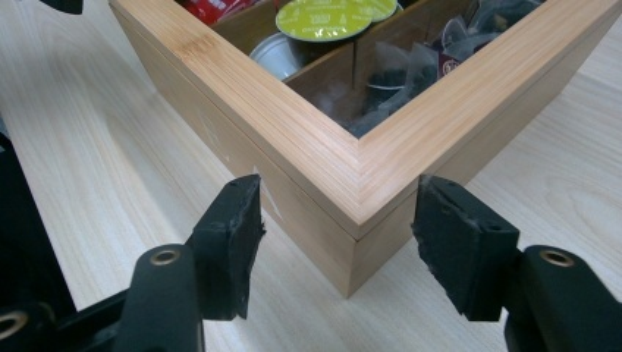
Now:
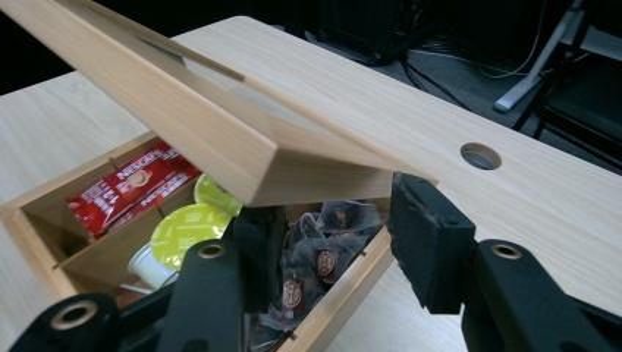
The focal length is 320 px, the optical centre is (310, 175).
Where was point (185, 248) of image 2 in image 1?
[320, 22]
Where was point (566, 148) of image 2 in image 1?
out of view
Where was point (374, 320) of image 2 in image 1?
[526, 162]
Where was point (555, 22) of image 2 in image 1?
out of view
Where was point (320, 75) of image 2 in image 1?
out of view
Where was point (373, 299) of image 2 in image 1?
[521, 143]
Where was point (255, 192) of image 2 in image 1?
moved
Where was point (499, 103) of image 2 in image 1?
out of view
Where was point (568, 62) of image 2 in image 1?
out of view
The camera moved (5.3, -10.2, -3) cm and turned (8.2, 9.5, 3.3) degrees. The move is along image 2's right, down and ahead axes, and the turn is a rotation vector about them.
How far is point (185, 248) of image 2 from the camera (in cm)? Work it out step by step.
Same point in image 1: (320, 22)
Lens distortion: small
Without the rotation = (320, 22) rotated by (-8.2, -9.5, -3.3) degrees = (260, 75)
Parallax in y = 75 - 248 = -173 px
Pixels from centre = 75 - 175 = -100 px
Depth = (focal length * move down - pixels from centre * move ahead) / parallax = (320 * (-10.2) - (-100) * (-3)) / (-173) = (-3264 - 300) / (-173) = -3564 / (-173) = 20.6 cm
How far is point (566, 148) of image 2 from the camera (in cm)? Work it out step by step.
Same point in image 1: out of view, so can't triangulate
Depth: about 137.8 cm
